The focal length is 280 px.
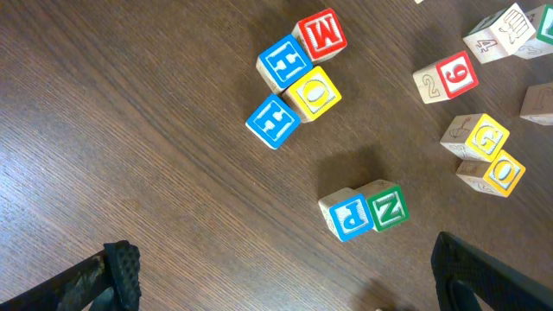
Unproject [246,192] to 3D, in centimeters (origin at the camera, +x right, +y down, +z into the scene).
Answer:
(-2.5, 3.0, 23.5)

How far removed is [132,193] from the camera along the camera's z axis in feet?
0.73

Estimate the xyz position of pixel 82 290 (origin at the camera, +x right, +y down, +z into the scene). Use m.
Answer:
(-0.046, 0.032, 0.065)

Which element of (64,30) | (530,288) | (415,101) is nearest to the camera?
(530,288)

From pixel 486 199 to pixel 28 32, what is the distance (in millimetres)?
412

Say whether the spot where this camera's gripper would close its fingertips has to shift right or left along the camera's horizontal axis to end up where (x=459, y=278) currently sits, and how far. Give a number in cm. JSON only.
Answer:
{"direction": "right", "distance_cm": 5.0}

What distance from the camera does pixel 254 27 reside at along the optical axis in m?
0.23

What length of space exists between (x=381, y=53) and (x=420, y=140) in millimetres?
85

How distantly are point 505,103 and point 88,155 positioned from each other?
37.0cm

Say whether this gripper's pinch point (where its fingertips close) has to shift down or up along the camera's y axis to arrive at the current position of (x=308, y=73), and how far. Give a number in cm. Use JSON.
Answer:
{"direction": "up", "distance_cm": 9.4}

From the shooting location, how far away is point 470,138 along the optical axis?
0.23m

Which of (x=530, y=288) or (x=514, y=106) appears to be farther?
(x=514, y=106)

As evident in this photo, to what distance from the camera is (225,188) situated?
0.764 ft

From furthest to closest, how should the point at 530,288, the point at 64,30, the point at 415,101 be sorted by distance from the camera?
the point at 415,101
the point at 64,30
the point at 530,288

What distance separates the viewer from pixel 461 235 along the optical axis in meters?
0.27

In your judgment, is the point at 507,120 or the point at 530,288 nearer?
the point at 530,288

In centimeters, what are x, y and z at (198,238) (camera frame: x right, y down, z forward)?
(-6.5, 6.8, 23.2)

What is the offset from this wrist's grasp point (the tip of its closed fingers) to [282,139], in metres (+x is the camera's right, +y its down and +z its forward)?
(0.005, -0.046, 0.111)

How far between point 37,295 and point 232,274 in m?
0.19

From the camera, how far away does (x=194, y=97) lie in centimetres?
22.6

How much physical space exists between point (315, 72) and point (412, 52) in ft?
0.35

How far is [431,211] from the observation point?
0.850 feet

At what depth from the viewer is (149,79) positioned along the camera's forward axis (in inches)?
8.67

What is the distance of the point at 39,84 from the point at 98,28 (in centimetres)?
6.1

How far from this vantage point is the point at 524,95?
265 millimetres

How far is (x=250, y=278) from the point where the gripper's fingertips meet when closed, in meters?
0.16

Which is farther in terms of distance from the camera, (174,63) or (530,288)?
(174,63)
